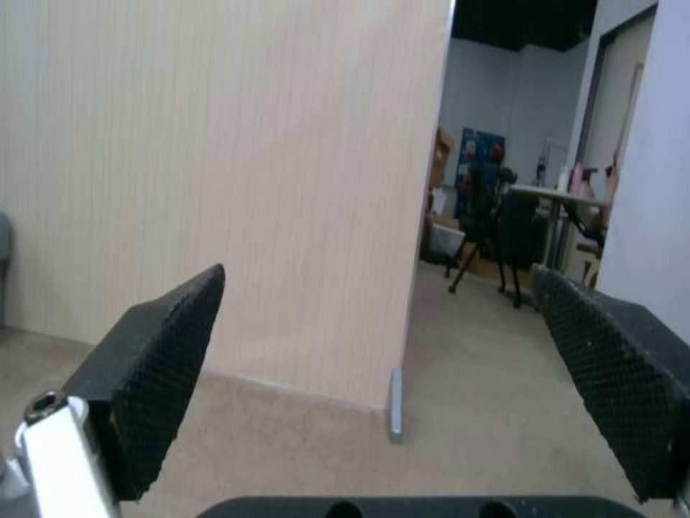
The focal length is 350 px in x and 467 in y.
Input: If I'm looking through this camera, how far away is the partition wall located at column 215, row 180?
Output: 0.958m
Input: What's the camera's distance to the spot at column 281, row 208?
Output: 0.961m
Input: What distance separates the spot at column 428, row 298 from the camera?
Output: 2.301m
